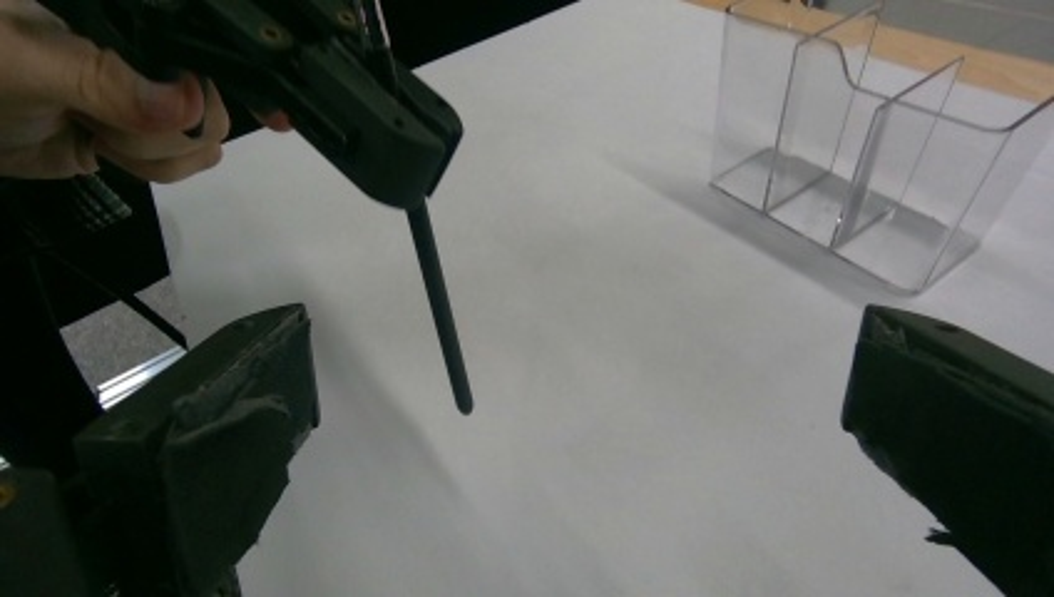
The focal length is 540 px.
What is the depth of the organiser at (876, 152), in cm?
23.6
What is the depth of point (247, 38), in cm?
12.3
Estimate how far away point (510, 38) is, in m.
0.520
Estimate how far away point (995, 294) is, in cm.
24.3
